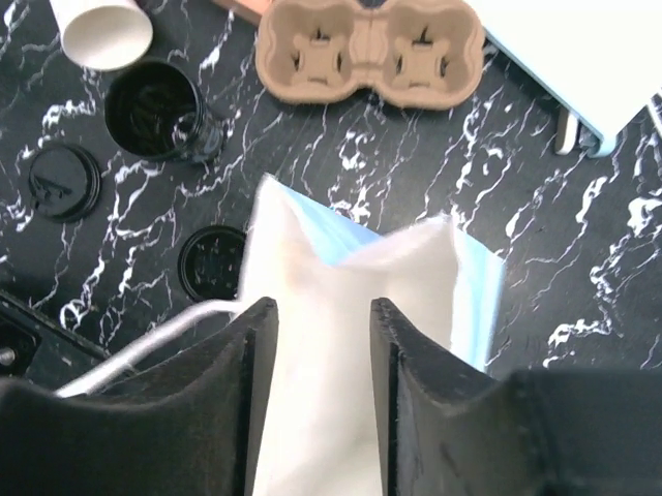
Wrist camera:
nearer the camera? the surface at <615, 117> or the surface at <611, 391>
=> The nearer one is the surface at <611, 391>.
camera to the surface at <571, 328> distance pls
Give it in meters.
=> Close to 0.46m.
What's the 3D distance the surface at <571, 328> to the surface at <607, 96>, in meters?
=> Around 0.23m, point to point.
